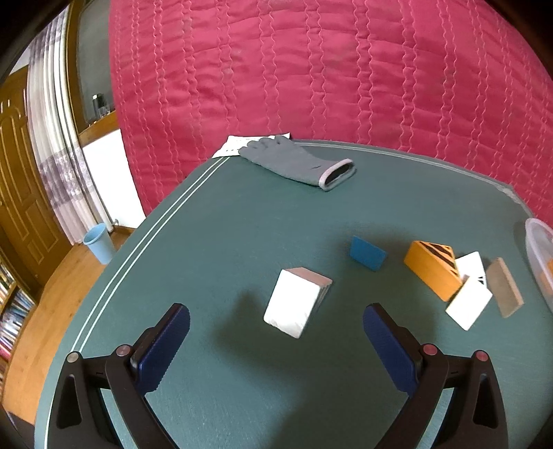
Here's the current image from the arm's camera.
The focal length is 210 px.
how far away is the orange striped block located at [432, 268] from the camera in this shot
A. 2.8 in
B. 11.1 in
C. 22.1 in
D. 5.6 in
D

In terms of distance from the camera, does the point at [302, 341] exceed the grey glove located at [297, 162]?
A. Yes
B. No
B

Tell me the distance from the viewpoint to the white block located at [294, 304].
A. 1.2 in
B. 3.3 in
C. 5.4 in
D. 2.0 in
C

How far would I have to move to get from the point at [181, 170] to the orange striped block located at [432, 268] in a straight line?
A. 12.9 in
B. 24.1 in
B

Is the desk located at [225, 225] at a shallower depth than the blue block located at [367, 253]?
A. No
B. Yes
A

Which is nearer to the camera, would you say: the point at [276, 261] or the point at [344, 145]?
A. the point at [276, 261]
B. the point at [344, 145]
A

